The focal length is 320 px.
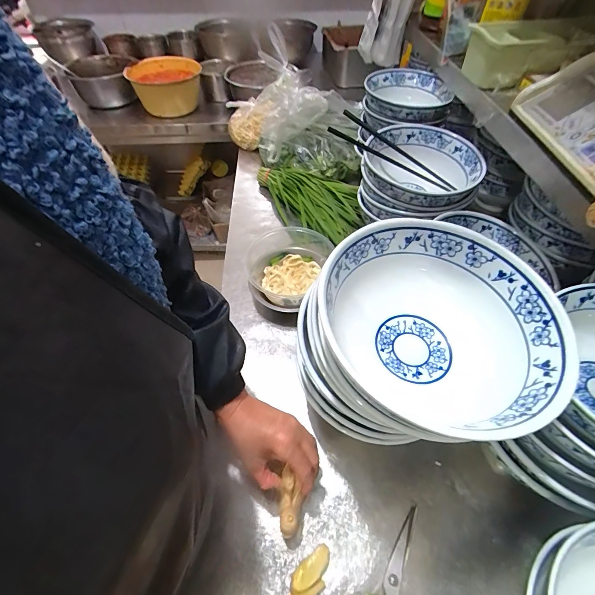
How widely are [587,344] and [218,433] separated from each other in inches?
18.15

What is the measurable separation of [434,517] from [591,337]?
28.5cm

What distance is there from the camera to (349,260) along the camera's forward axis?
1.055 ft

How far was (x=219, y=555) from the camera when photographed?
39.0cm

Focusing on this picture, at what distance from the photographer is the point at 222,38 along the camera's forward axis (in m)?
1.513

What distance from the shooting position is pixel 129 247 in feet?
0.584

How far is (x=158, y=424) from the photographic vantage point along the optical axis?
0.615 ft

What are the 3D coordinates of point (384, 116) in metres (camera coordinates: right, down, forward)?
(0.185, -0.385, 0.684)

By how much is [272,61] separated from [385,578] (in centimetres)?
130.0

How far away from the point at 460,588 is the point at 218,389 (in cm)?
35.7

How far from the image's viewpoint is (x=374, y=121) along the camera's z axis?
71.6 centimetres

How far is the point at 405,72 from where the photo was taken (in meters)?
0.758

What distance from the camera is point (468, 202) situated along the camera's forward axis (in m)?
0.543

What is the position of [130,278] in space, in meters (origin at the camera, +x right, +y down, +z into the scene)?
(-0.093, -0.010, 0.180)

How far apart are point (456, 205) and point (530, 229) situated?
13.3 cm

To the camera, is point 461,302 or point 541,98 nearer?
point 461,302

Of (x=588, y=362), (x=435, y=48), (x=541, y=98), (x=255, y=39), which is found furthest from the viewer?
(x=255, y=39)

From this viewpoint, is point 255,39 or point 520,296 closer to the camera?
point 520,296

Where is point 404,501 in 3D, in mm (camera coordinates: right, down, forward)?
(139, 265, 418)

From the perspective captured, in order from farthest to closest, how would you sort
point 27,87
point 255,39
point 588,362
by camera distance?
point 255,39 > point 588,362 > point 27,87

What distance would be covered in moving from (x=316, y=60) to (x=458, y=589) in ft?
7.990

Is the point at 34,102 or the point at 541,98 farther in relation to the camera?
the point at 541,98

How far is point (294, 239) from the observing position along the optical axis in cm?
73.6
